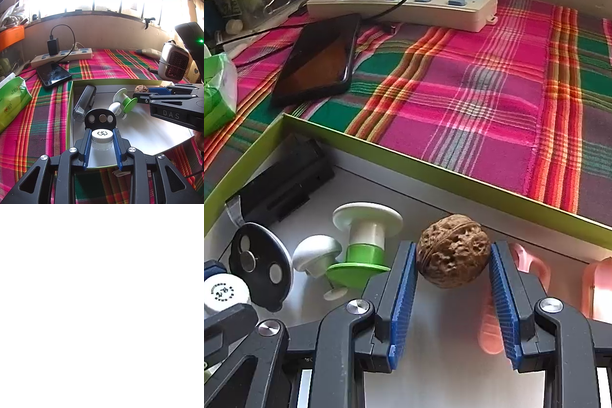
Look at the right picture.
[request] Can you tell me whether the surface at 419,318 or the walnut at 452,250 is closer to the camera? Format: JSON
[reply] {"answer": "walnut at 452,250"}
[request] Say how much deeper the plaid cloth at 491,91 sits than the surface at 595,169. [inches] Format: JSON
[reply] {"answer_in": 1.7}
[request] Between the surface at 437,56 and the surface at 264,164, which is further from where the shot was taken? Format: JSON
[reply] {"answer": "surface at 437,56"}
[request] Would you say the surface at 473,251 lies more than 7.3 inches from where the camera is? Format: JSON
[reply] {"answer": false}
